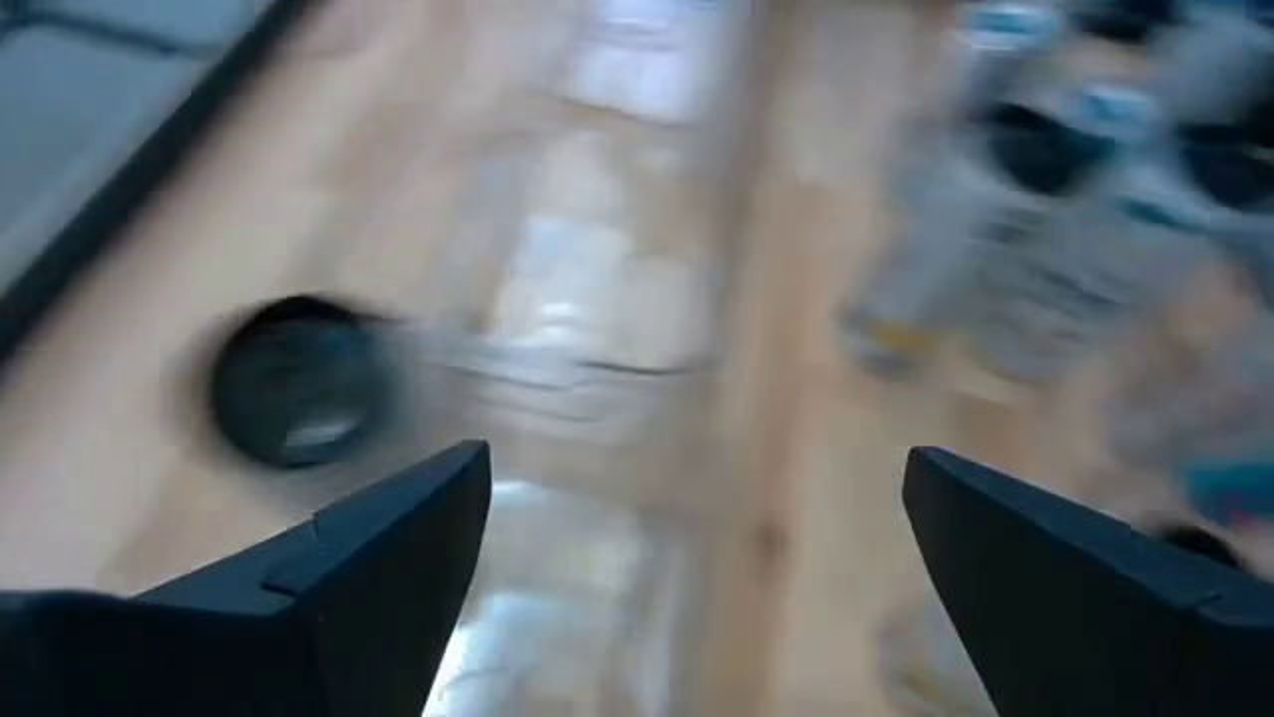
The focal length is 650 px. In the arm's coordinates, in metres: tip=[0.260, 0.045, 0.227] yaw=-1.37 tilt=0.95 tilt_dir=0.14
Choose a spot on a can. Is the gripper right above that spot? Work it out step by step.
Can: at (1010, 170)
Going straight down, the gripper lands at: (622, 681)
Error right in the image: about 0.146 m
Error up in the image: about 0.168 m
Image right, in the arm's axes = (cos(yaw), sin(yaw)) = (cos(-1.37), sin(-1.37)) = (0.199, -0.980)
Image up, in the arm's axes = (-sin(yaw), cos(yaw)) = (0.980, 0.199)
Move = error right * image right + error up * image up = 0.146 * (0.199, -0.980) + 0.168 * (0.980, 0.199) = (0.194, -0.110) m
New position = tip + move = (0.260, 0.045) + (0.194, -0.110) = (0.454, -0.065) m
Distance to move = sqrt(0.194^2 + (-0.110)^2) = 0.223 m
Lined up (within 0.02 m)? 0.223 >= 0.02, so no
